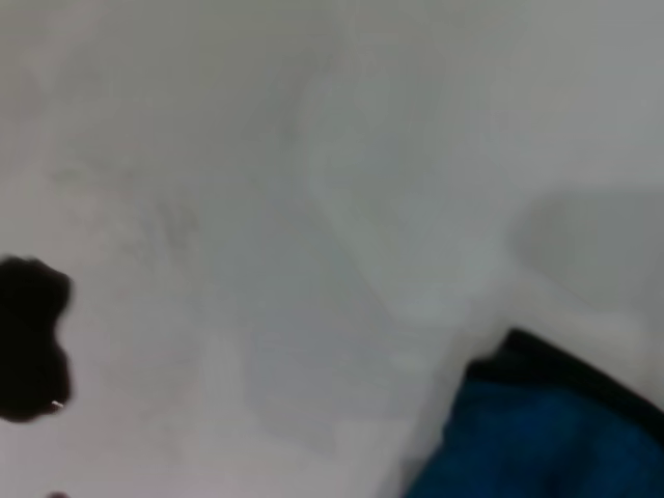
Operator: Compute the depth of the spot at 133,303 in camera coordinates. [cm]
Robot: 26.1cm.
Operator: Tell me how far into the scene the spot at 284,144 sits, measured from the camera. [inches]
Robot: 10.2in.
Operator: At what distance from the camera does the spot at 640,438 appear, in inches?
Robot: 9.1in.
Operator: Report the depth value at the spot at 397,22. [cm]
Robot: 26.1cm.
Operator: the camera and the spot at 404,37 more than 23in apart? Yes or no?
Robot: No.
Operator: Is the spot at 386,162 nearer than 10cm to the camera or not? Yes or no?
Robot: No.
